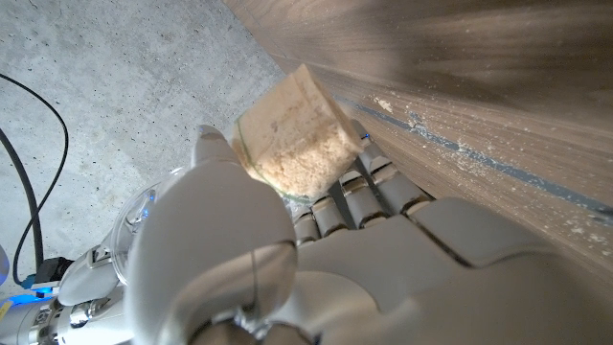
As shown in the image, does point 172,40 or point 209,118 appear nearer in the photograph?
point 172,40

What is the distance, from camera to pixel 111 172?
75.5 cm

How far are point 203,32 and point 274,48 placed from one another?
25.8 cm

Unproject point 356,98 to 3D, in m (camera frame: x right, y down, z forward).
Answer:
(0.096, -0.128, 0.371)

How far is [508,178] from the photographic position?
0.204m

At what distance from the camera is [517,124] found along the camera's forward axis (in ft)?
0.483

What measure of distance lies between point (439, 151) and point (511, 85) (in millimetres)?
160

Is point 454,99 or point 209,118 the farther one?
point 209,118

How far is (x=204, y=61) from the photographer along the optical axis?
701mm

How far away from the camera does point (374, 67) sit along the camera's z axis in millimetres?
240

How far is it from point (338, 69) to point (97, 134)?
0.810 m

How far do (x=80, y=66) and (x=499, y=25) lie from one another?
92.0cm

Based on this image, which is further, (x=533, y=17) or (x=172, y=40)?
(x=172, y=40)

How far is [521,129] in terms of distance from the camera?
0.486 feet

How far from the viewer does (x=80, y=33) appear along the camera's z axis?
23.00 inches

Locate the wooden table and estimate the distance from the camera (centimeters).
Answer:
(498,144), 17.8 centimeters

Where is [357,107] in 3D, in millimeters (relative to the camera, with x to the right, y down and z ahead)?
(107, -123, 407)

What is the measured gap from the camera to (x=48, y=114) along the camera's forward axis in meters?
0.633
